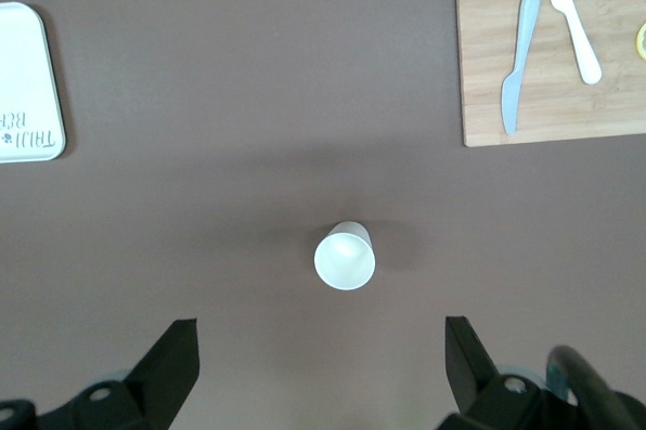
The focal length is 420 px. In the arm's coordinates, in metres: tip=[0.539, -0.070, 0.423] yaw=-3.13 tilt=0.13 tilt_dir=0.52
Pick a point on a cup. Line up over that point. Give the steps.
Cup: at (345, 259)
Spot straight below the gripper: (372, 160)
Gap right in the image ≈ -0.032 m
Gap up in the image ≈ -0.120 m
Image right, in the arm's axes = (cos(yaw), sin(yaw)) = (cos(-3.13), sin(-3.13)) = (-1.000, -0.012)
Image up, in the arm's axes = (-sin(yaw), cos(yaw)) = (0.012, -1.000)
Move = gap right × image right + gap up × image up = -0.032 × (-1.000, -0.012) + (-0.120) × (0.012, -1.000) = (0.031, 0.120) m
New position = tip + move = (0.539, -0.070) + (0.031, 0.120) = (0.570, 0.050) m
Distance to move = √(0.031² + 0.120²) = 0.124 m
Lined up before the move (within 0.02 m)? 0.124 ≥ 0.02, so no
